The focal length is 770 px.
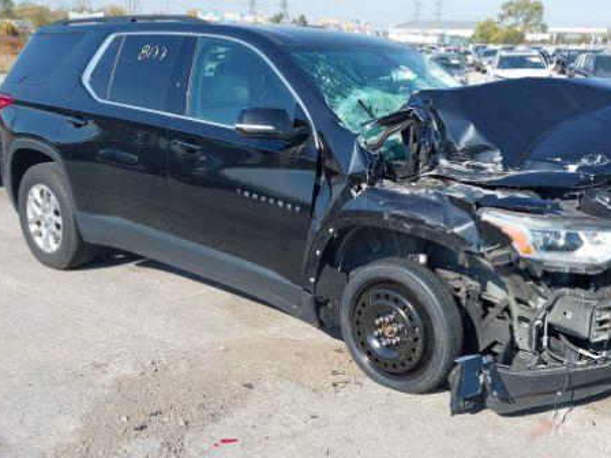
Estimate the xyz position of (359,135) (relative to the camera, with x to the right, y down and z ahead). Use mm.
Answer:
(300, -519, 4251)

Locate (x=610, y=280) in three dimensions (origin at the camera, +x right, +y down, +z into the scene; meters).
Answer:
(1.45, 0.24, 3.55)

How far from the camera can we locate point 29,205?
6572 millimetres

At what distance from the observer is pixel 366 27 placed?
41.9 m

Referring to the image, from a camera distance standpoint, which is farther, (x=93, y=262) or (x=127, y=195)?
(x=93, y=262)

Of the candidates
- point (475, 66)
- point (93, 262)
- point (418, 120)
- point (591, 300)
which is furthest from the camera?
point (475, 66)

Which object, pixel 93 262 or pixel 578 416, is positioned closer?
pixel 578 416

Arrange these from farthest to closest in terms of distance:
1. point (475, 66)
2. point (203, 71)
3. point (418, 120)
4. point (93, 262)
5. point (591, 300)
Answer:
1. point (475, 66)
2. point (93, 262)
3. point (203, 71)
4. point (418, 120)
5. point (591, 300)

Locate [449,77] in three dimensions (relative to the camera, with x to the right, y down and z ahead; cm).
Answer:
(107, -113, 565)

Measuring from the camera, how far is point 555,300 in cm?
355

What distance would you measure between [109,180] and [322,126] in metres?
2.05

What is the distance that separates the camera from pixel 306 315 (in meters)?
4.55

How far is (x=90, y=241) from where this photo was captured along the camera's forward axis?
6.12 m

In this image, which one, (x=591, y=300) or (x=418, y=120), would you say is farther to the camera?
(x=418, y=120)

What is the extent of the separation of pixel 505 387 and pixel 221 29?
114 inches

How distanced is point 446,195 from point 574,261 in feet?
2.31

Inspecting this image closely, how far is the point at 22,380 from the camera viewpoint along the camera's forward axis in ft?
14.6

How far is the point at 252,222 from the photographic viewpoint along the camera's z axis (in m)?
4.68

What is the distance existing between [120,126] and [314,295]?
6.62 feet

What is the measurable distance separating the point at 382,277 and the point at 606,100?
162cm

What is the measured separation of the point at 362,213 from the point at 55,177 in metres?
3.17

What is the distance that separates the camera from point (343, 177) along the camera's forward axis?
4184mm

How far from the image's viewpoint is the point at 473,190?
381 cm
